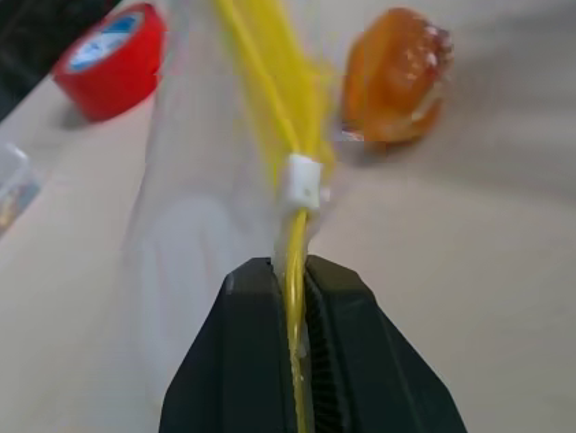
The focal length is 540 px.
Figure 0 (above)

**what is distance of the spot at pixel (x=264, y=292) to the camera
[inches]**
Roughly 3.0 inches

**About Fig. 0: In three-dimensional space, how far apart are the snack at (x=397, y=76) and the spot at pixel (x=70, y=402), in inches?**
Roughly 7.9 inches

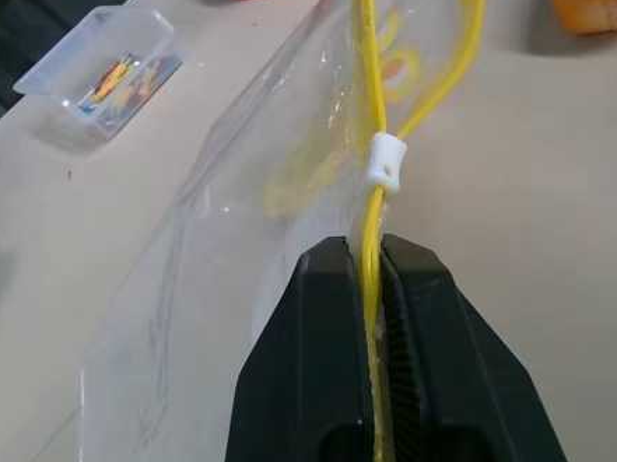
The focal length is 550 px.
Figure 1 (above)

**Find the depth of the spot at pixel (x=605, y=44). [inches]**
Roughly 8.8 inches

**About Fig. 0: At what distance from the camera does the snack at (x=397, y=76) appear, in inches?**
Roughly 9.2 inches

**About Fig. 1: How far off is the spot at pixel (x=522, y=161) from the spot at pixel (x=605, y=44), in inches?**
Roughly 2.7 inches

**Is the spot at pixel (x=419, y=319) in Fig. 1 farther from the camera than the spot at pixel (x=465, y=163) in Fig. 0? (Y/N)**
N

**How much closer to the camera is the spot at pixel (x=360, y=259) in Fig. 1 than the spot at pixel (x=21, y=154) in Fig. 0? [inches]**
12.1 inches

